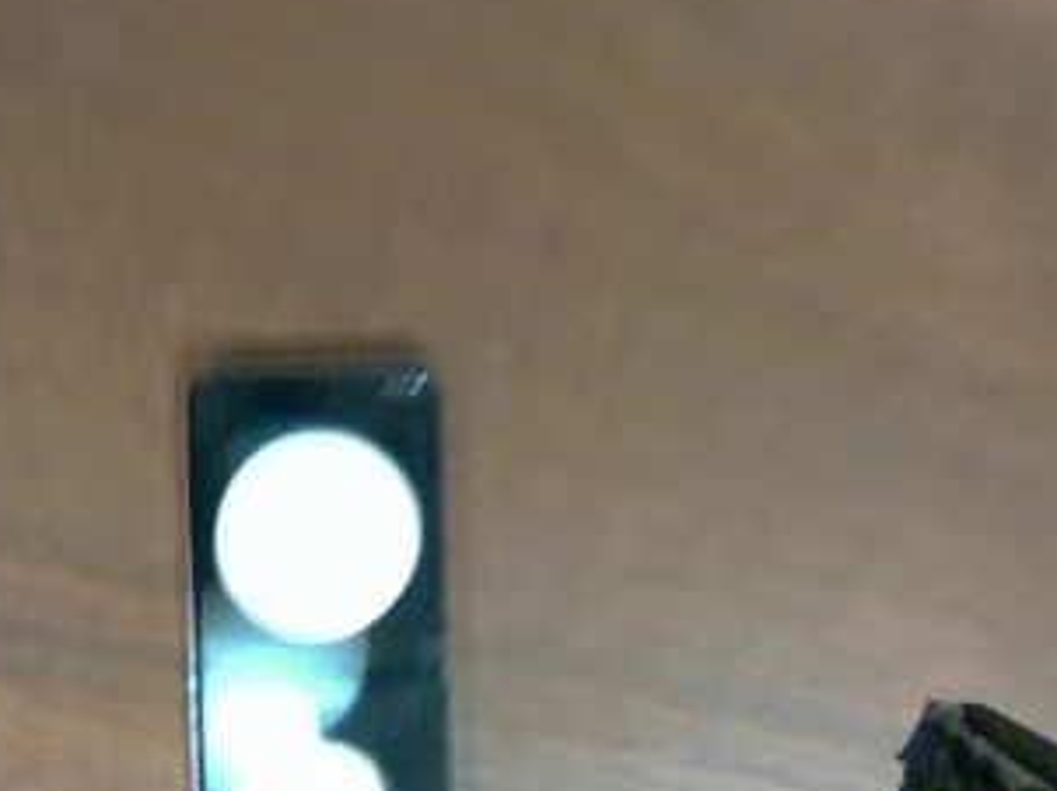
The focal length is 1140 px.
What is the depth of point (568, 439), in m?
0.330
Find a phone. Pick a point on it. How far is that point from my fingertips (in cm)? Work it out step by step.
Where the fingertips would meet: at (390, 758), depth ≈ 9.5 cm
Phone: at (316, 512), depth ≈ 32.0 cm
Forward = object depth - fingertip depth = 32.0 - 9.5 = 22.5 cm
Right of the fingertips ≈ -2.3 cm
Down from the fingertips ≈ 1.0 cm
Total distance = √(forward² + right² + down²) = √(22.5² + (-2.3)² + 1.0²) = 22.6 cm
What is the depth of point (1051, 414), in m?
0.346
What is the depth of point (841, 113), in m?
0.342
